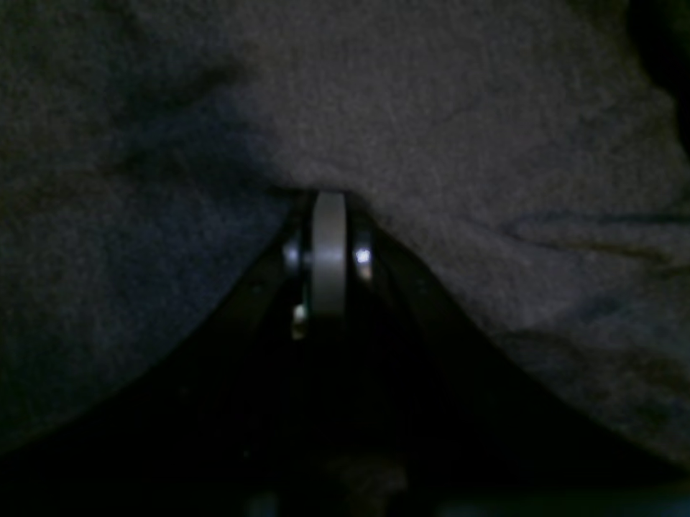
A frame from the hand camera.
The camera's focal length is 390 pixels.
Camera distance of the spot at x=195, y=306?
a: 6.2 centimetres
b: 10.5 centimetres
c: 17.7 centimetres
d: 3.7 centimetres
b

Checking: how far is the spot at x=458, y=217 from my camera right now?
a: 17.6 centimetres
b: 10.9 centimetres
b

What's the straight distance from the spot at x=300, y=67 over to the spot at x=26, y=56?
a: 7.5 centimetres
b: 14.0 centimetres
a

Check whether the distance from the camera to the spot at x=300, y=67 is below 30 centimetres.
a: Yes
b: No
a

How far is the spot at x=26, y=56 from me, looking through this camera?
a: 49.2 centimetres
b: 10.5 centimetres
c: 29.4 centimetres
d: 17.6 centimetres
b

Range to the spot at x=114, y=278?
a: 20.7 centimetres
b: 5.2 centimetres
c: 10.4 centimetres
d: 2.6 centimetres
c

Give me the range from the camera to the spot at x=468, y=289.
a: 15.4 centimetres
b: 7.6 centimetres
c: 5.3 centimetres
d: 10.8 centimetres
d

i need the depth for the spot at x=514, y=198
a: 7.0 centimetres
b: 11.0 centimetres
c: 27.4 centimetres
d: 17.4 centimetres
b

